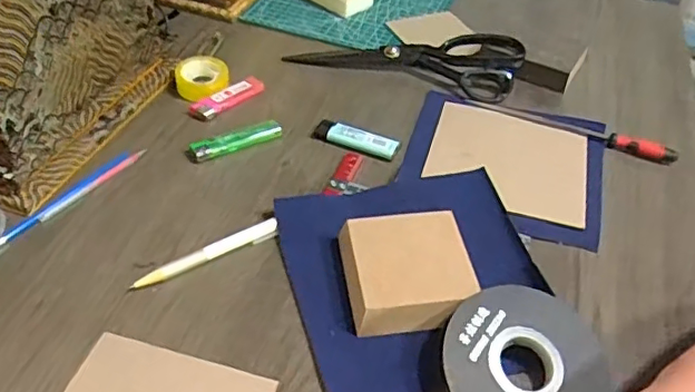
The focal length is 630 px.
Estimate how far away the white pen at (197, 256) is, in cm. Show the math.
Opposite edges: (129, 288), (277, 225)
Actual span parallel to the image plane ≈ 11.9 cm
Span in pixels = √((277 - 129)² + (288 - 225)²) = 161 px
Depth = focal length · actual span / span in pixels = 630 · 11.9 / 161 = 46.6 cm
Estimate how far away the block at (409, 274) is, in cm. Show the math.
Opposite edges: (345, 279), (472, 264)
Actual span parallel to the image plane ≈ 9.2 cm
Span in pixels = √((472 - 345)² + (279 - 264)²) = 128 px
Depth = focal length · actual span / span in pixels = 630 · 9.2 / 128 = 45.3 cm
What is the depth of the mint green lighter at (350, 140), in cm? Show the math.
Opposite edges: (316, 127), (396, 151)
Actual span parallel to the image plane ≈ 7.6 cm
Span in pixels = √((396 - 316)² + (151 - 127)²) = 84 px
Depth = focal length · actual span / span in pixels = 630 · 7.6 / 84 = 57.0 cm
